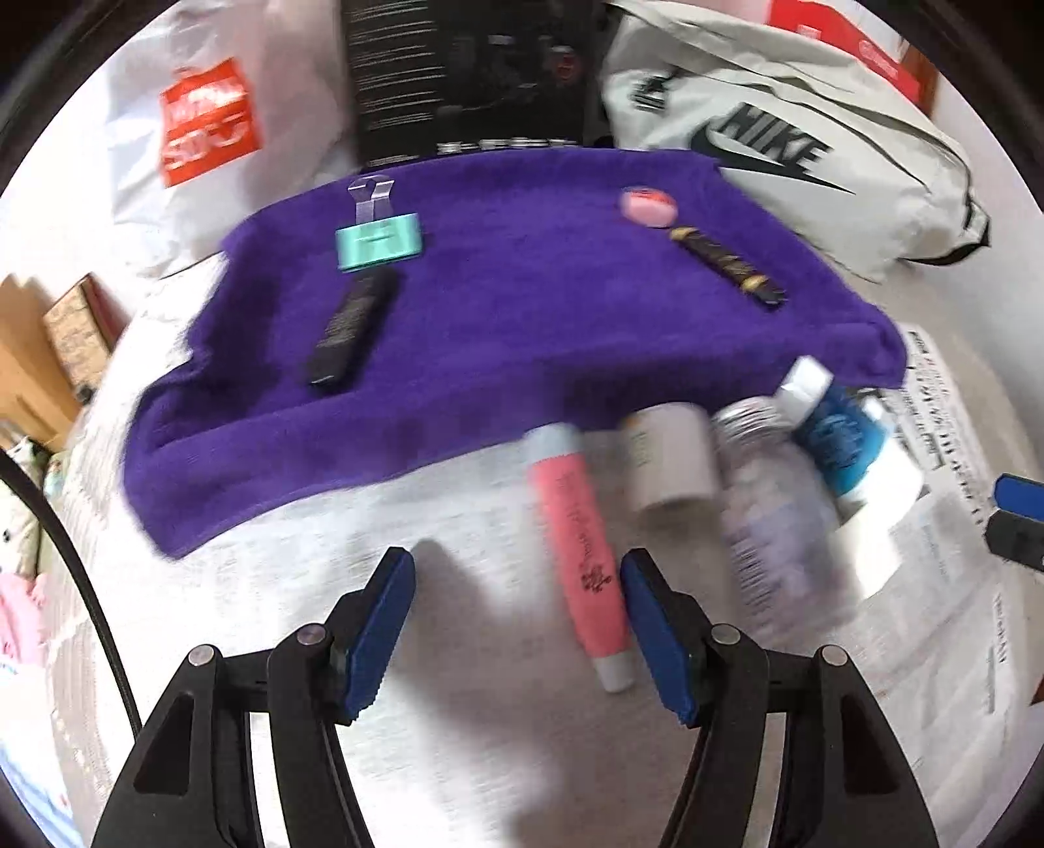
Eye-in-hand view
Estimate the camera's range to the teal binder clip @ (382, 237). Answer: 0.191 meters.
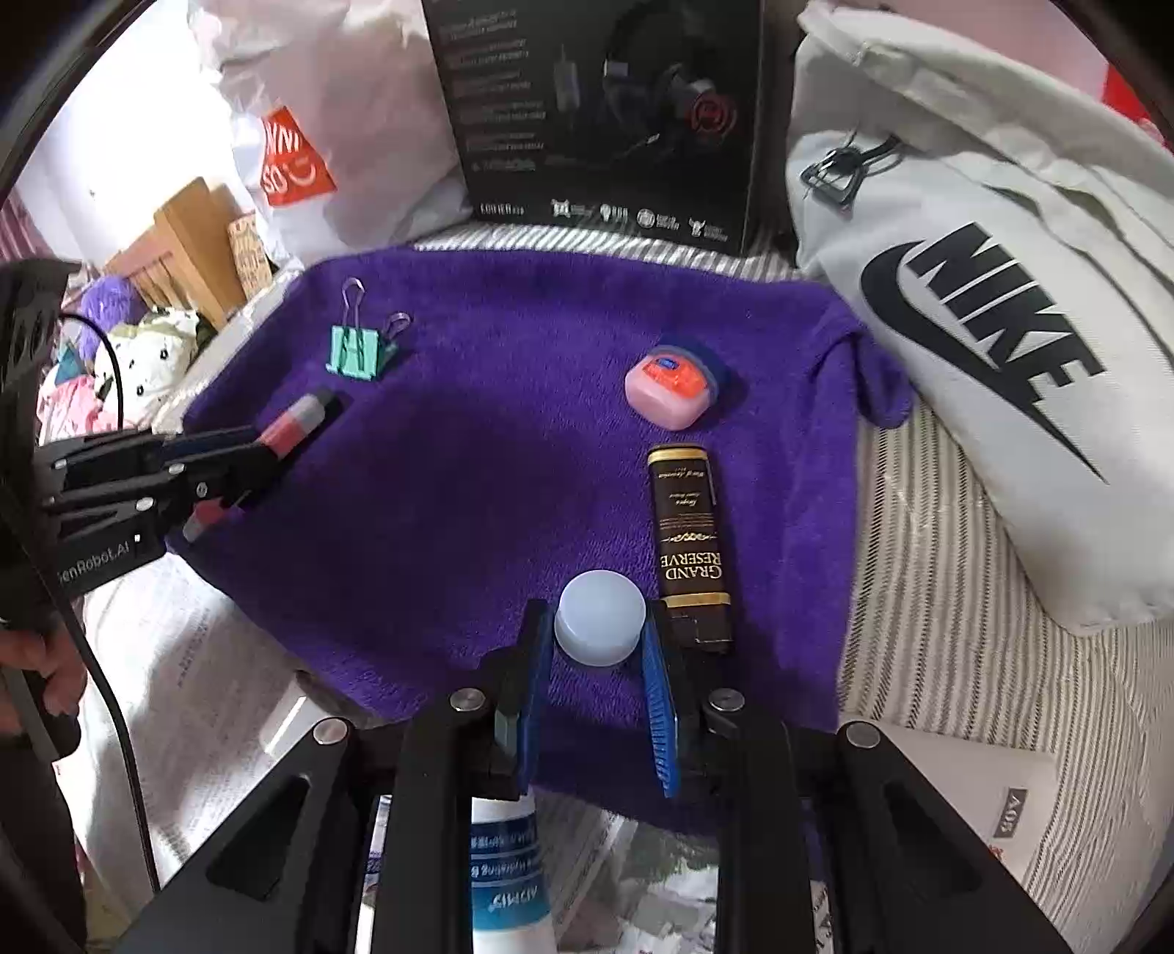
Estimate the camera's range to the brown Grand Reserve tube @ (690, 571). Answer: 0.142 meters.
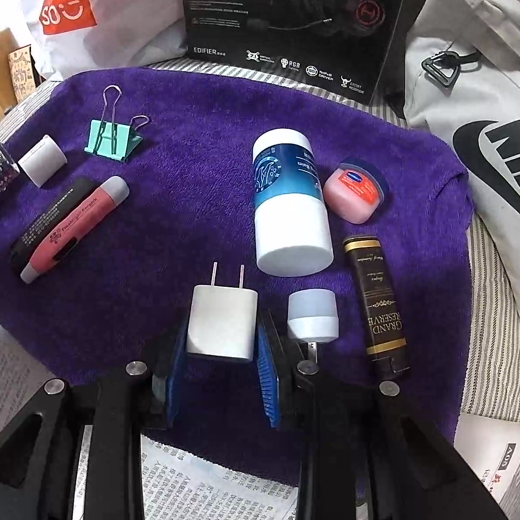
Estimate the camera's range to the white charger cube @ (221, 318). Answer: 0.104 meters.
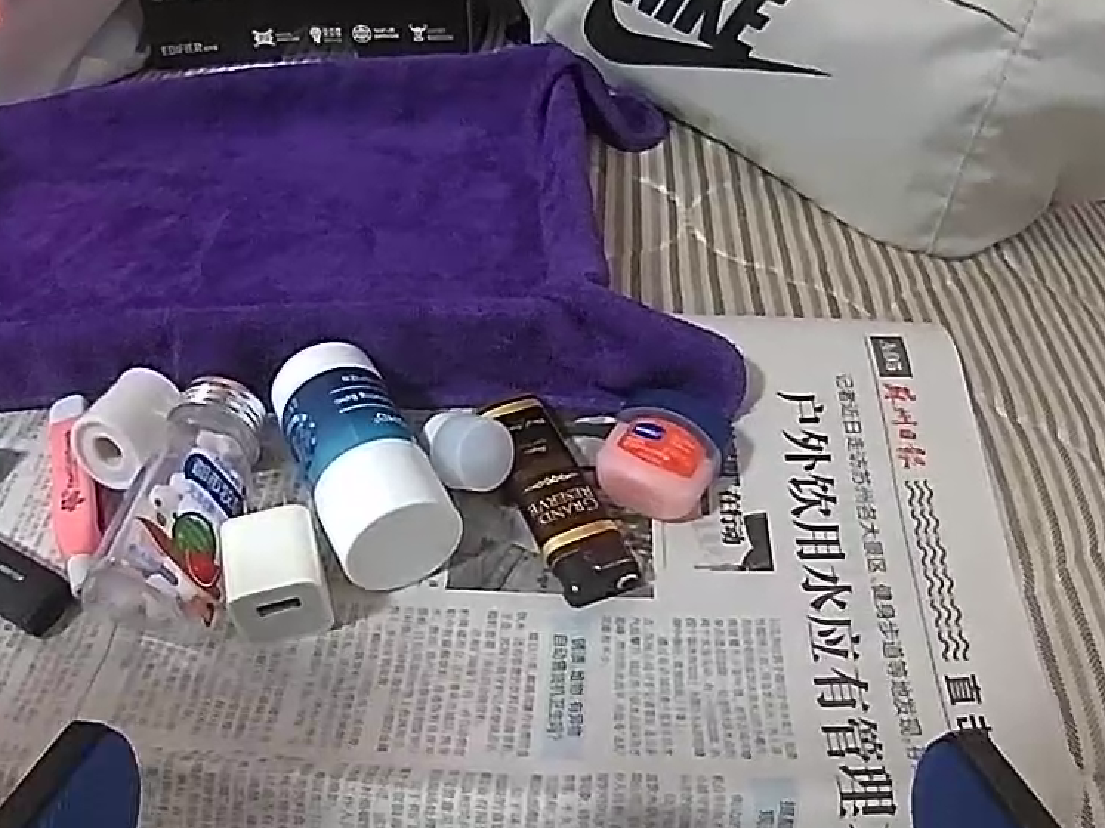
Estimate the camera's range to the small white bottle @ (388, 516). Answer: 0.239 meters.
